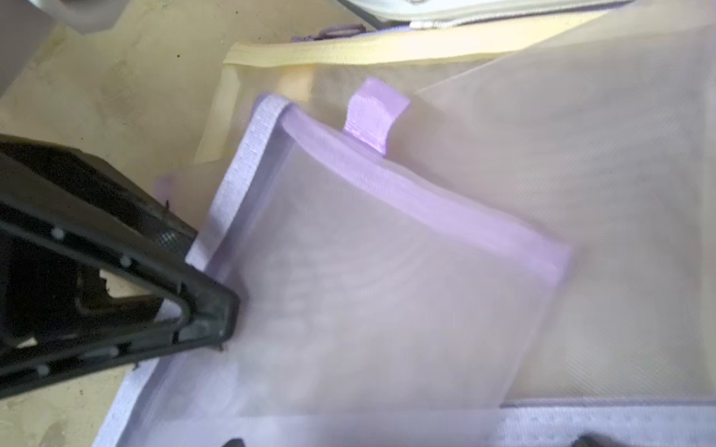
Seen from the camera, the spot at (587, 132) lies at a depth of 11.2 centimetres.
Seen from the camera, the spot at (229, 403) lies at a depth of 13.9 centimetres.
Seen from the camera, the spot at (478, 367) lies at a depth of 10.4 centimetres.
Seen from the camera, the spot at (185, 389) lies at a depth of 15.1 centimetres.
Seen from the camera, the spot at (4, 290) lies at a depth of 11.2 centimetres.
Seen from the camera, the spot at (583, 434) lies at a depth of 8.3 centimetres.
